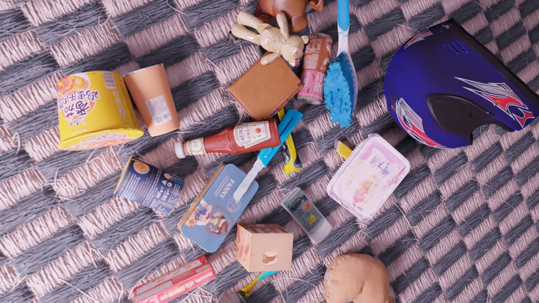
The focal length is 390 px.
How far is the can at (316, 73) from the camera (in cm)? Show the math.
Edge pixels: (322, 33), (308, 103)
Physical size across the view ≈ 15.8 cm
Size in the image = √((322 - 308)² + (103 - 33)²) = 71 px
Depth = focal length × physical size / size in the image = 390 × 15.8 / 71 = 86.8 cm
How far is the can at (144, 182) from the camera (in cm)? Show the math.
Edge pixels: (121, 174), (178, 198)
Physical size across the view ≈ 11.6 cm
Size in the image = √((178 - 121)² + (198 - 174)²) = 62 px
Depth = focal length × physical size / size in the image = 390 × 11.6 / 62 = 73.0 cm
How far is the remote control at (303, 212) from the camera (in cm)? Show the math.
Edge pixels: (288, 193), (325, 237)
Physical size across the view ≈ 13.0 cm
Size in the image = √((325 - 288)² + (237 - 193)²) = 57 px
Depth = focal length × physical size / size in the image = 390 × 13.0 / 57 = 88.9 cm
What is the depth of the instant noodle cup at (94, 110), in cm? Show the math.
Edge pixels: (59, 131), (144, 132)
Physical size across the view ≈ 14.7 cm
Size in the image = √((144 - 59)² + (132 - 131)²) = 85 px
Depth = focal length × physical size / size in the image = 390 × 14.7 / 85 = 67.4 cm
